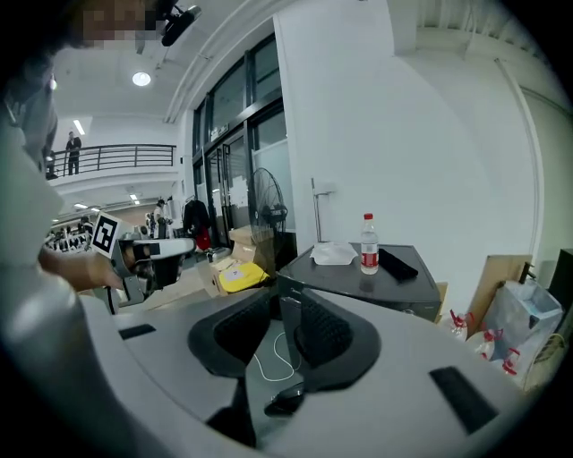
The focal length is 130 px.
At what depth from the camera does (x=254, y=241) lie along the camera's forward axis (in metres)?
1.489

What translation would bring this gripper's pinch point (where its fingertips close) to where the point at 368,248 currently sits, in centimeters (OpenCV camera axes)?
(28.7, 1.9, 30.7)

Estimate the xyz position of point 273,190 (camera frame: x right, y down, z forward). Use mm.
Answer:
(-159, -477, 1759)

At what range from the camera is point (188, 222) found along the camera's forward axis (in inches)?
103.30

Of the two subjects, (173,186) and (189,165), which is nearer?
(189,165)

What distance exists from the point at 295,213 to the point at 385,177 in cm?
81.3

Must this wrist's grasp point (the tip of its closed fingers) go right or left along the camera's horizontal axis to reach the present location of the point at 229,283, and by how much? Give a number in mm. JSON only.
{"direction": "left", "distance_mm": 431}

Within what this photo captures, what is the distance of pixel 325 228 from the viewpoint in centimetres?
113.7

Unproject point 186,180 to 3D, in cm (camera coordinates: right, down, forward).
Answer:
(-284.4, -134.5, 328.2)

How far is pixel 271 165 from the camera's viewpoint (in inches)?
67.55

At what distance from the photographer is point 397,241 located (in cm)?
80.4

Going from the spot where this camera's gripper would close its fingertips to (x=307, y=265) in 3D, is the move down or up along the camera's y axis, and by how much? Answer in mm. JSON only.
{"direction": "down", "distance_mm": 118}

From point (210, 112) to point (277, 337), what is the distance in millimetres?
4573

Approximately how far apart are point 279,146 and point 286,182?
19.31 inches

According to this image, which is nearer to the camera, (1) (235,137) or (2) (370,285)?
(2) (370,285)

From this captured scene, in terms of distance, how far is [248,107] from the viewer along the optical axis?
1.619 m

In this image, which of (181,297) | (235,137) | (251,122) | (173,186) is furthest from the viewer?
(173,186)

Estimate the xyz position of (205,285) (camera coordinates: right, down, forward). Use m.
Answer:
(-1.216, 0.898, 1.790)

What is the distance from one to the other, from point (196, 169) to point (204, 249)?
7.932ft

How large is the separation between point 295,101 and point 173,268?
5.083ft

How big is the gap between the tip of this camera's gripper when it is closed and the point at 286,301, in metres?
0.489

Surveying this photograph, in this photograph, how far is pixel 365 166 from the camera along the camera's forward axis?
0.841 m

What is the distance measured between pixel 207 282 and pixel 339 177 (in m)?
2.271

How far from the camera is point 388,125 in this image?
666 mm

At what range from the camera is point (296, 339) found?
55.5 centimetres

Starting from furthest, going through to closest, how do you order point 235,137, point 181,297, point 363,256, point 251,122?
point 235,137, point 251,122, point 181,297, point 363,256
